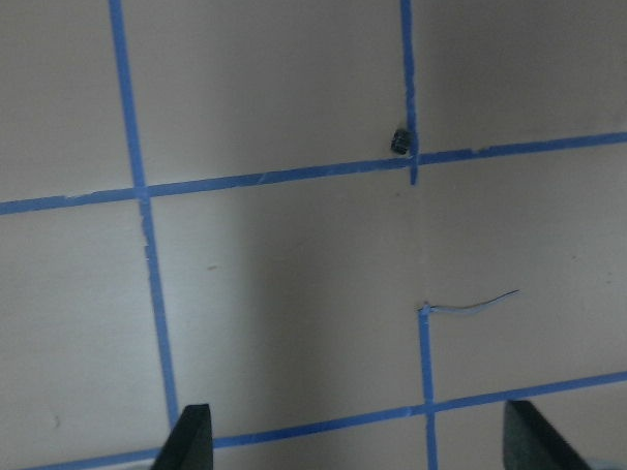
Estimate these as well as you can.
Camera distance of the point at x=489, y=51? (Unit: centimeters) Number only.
43.0
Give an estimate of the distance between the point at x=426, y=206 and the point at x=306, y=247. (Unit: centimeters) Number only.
11.7
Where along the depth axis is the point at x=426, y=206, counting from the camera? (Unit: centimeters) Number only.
44.2
